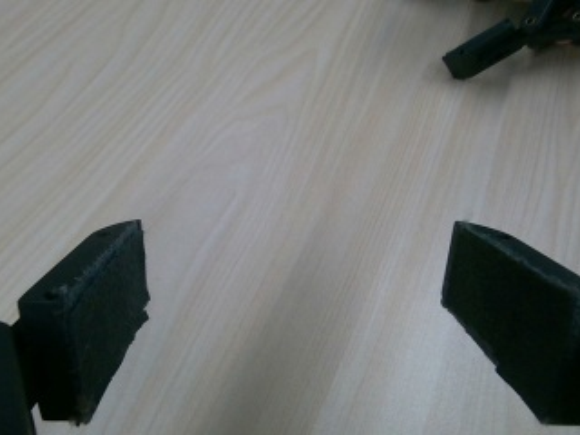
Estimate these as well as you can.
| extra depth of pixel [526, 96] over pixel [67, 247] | 8.0 centimetres |
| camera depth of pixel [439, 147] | 24.2 centimetres |
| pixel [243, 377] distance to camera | 16.9 centimetres |
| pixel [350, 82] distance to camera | 26.3 centimetres |
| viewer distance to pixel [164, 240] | 19.5 centimetres |
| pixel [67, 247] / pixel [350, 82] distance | 19.7 centimetres |
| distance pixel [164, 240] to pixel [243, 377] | 7.7 centimetres |
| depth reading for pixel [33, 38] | 25.9 centimetres |
